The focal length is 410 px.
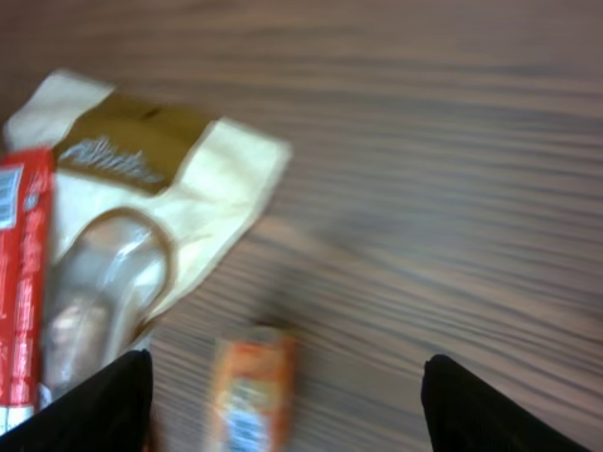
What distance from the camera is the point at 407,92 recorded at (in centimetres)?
22.4

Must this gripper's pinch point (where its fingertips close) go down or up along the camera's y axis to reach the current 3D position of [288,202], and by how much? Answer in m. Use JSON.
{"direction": "up", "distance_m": 0.047}

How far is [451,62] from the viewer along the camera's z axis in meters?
0.224

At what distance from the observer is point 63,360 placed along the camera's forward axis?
0.607 ft

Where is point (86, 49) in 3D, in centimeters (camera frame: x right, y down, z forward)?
(-13.3, -10.9, 24.6)

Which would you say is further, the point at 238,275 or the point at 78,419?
the point at 238,275

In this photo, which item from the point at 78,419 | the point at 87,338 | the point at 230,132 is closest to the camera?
the point at 78,419

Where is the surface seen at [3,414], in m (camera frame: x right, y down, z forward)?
(-0.133, 0.084, 0.177)

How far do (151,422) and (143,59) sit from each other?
0.207 meters

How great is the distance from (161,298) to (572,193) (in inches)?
8.51

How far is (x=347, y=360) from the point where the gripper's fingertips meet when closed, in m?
0.121

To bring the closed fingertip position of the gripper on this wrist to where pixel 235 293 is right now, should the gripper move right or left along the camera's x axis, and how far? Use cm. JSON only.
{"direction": "left", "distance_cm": 3.3}

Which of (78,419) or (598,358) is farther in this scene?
(598,358)

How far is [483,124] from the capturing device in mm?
218

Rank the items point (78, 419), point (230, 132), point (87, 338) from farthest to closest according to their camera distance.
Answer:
point (230, 132)
point (87, 338)
point (78, 419)

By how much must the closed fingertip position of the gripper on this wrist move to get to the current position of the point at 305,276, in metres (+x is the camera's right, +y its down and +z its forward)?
(0.005, -0.008, 0.121)

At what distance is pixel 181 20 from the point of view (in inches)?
9.55

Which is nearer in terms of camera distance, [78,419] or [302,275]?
[78,419]

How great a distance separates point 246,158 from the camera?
0.221 m

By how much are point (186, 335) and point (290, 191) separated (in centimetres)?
9.6

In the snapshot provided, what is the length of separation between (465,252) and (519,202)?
38 millimetres

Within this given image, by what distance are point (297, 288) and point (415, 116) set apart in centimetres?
11.3

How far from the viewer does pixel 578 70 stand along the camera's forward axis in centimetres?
21.7

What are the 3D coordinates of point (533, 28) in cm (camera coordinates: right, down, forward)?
(12.6, -10.8, 22.2)

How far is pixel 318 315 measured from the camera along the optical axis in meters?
0.212

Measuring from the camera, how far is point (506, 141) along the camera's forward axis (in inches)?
8.48

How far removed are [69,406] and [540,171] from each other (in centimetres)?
22.5
